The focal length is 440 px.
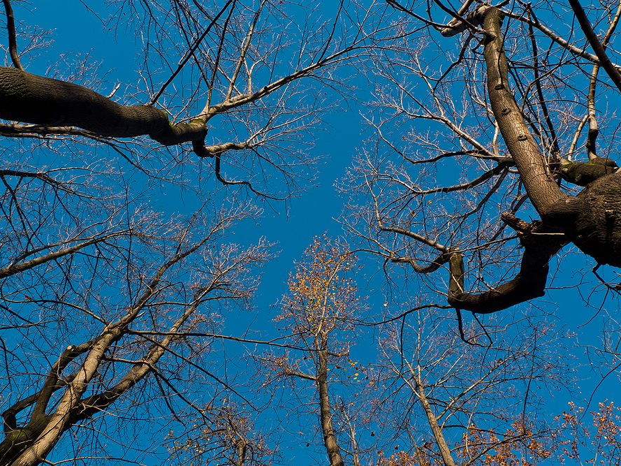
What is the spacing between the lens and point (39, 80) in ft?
7.09

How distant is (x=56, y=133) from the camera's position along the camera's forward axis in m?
3.42

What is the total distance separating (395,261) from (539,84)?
77.8 inches

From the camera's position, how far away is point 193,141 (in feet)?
12.3

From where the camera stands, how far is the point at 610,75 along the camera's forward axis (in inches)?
80.8

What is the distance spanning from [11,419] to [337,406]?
618 cm

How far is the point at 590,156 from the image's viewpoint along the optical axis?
3.26 m

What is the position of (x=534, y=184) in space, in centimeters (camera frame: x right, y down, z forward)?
(144, -31, 281)

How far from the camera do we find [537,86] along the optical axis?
358cm

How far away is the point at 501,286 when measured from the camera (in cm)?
308

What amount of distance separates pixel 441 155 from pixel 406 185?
1.60 ft

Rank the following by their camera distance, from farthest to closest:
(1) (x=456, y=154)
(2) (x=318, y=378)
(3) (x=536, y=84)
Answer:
(2) (x=318, y=378) → (1) (x=456, y=154) → (3) (x=536, y=84)

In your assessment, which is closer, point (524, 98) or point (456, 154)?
point (524, 98)

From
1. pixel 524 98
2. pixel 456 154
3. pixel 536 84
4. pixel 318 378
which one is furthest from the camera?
pixel 318 378

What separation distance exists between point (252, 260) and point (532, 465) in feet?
19.3

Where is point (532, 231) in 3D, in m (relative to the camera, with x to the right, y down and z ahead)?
(1.37, -0.01, 2.69)

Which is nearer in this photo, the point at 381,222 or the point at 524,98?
the point at 524,98

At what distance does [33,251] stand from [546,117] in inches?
160

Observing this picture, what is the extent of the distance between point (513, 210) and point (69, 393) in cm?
452

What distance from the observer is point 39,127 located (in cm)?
344

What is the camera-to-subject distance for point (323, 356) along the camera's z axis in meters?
8.83

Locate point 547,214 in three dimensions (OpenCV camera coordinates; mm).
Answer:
(1393, -111, 2573)

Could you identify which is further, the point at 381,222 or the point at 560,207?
the point at 381,222
